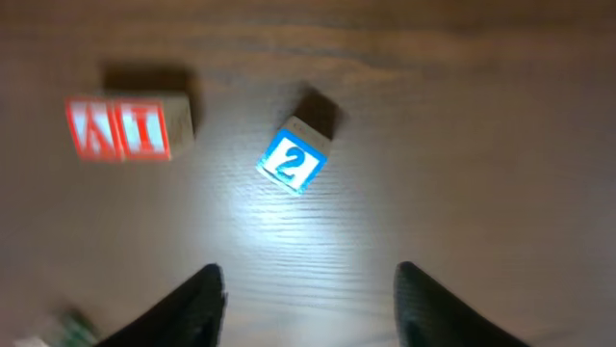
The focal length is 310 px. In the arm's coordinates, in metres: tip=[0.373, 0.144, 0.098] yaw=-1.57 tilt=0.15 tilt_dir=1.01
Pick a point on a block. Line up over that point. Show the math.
Block: pixel (294, 159)
Spot straight below the gripper: (328, 168)
Gap right in the picture ≈ -0.016 m
Gap up in the picture ≈ 0.015 m
Picture right, in the arm's axes = (cos(yaw), sin(yaw)) = (cos(-1.57), sin(-1.57)) = (0.001, -1.000)
Picture up, in the arm's axes = (-sin(yaw), cos(yaw)) = (1.000, 0.001)
Move = gap right × picture right + gap up × picture up = -0.016 × (0.001, -1.000) + 0.015 × (1.000, 0.001) = (0.015, 0.016) m
Goal = tip + move = (0.373, 0.144) + (0.015, 0.016) = (0.388, 0.160) m
Length of the move = √(0.015² + 0.016²) = 0.022 m
Already lined up (within 0.02 m)? 0.022 ≥ 0.02, so no
